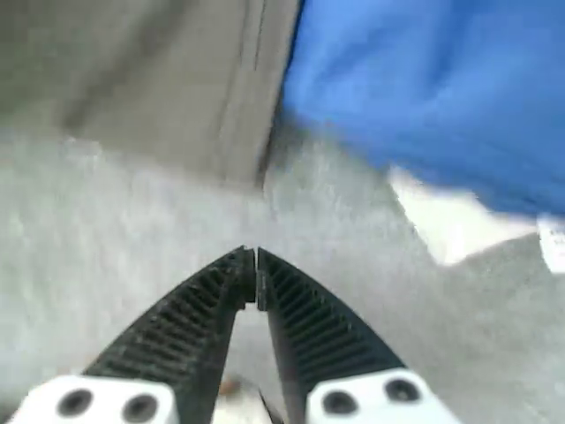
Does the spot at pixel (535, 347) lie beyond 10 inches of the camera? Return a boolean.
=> False
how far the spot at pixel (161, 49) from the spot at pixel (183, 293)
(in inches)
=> About 3.7 inches
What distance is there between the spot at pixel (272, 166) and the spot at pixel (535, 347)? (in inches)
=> About 6.3 inches
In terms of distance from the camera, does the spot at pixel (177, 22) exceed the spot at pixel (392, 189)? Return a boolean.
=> False
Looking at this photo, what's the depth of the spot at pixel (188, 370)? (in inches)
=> About 3.3 inches
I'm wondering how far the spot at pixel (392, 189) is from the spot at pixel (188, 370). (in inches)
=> About 4.5 inches
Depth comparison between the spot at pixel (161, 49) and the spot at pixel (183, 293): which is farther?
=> The spot at pixel (161, 49)
